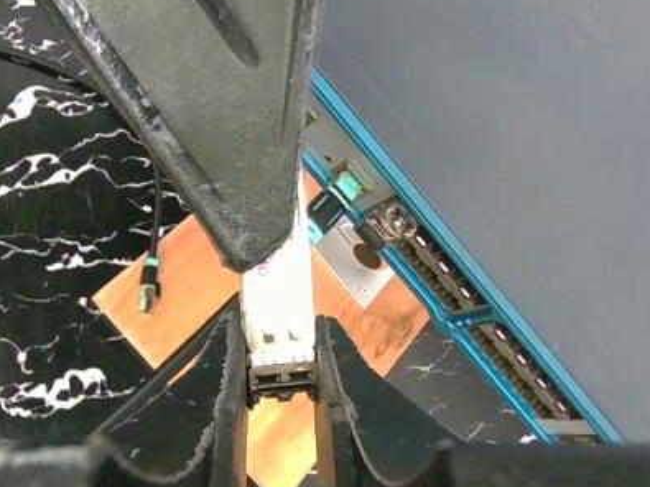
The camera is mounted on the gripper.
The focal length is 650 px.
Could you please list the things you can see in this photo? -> There is a gripper holding a metal module, a blue-edged device with ports, cables with connectors, a wooden board and a black marbled surface.
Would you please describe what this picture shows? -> A dark gripper holds a silver metal module near a blue-edged piece of equipment with a row of ports, above a wooden board on a black surface with white marbling.
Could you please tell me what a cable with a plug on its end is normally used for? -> It is normally used to connect devices so that they can carry data or power.
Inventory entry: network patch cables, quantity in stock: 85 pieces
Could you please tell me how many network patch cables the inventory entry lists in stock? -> 85 pieces
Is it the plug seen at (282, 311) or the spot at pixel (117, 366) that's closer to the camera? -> The plug seen at (282, 311).
